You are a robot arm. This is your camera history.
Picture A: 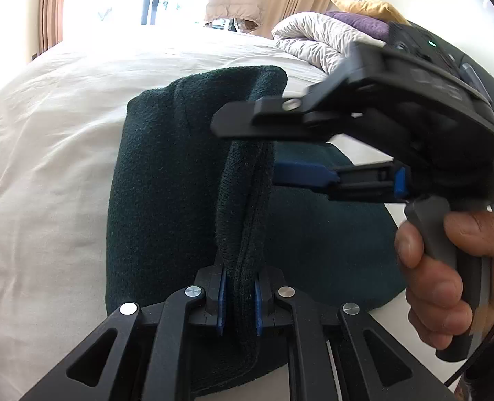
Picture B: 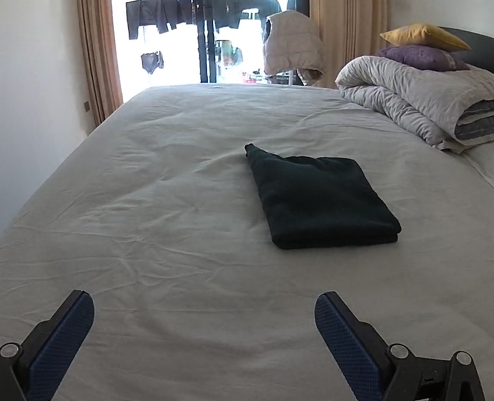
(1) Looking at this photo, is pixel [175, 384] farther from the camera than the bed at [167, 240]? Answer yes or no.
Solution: No
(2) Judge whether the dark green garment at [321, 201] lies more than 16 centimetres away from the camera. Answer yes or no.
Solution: Yes
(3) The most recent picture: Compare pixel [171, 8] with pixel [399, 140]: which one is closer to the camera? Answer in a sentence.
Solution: When pixel [171, 8] and pixel [399, 140] are compared by distance to the camera, the closer is pixel [399, 140].
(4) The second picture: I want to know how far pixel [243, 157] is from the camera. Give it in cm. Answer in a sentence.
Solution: From the lens, pixel [243, 157] is about 60.7 centimetres away.
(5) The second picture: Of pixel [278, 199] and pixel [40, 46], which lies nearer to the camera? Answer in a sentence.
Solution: Of pixel [278, 199] and pixel [40, 46], the shallower in depth is pixel [278, 199].
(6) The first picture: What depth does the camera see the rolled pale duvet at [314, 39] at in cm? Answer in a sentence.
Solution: From the look of it, the rolled pale duvet at [314, 39] is 90.2 centimetres from the camera.
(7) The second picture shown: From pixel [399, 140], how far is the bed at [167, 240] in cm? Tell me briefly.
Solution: Straight-line distance, pixel [399, 140] to the bed at [167, 240]: 90.1 centimetres.
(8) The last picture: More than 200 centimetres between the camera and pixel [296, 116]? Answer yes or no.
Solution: No
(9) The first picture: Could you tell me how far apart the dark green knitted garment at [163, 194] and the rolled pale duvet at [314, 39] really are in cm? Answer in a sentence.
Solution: Going straight from the dark green knitted garment at [163, 194] to the rolled pale duvet at [314, 39] covers 126.2 centimetres.
